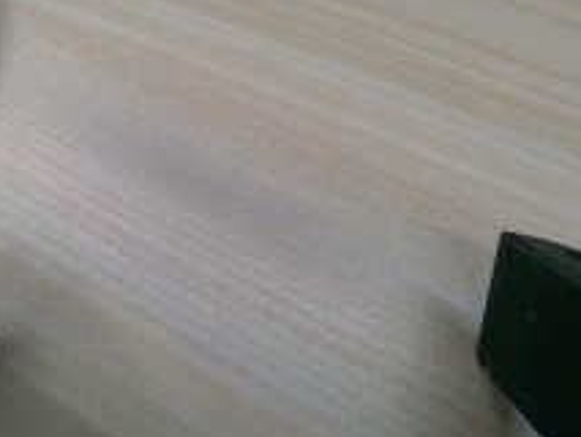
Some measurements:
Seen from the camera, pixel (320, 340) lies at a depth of 11 centimetres.
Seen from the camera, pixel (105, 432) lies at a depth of 9 centimetres.
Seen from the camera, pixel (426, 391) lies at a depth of 11 centimetres.
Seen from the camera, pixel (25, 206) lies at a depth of 11 centimetres.
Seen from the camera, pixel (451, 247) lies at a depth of 12 centimetres.
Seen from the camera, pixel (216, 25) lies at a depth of 14 centimetres.
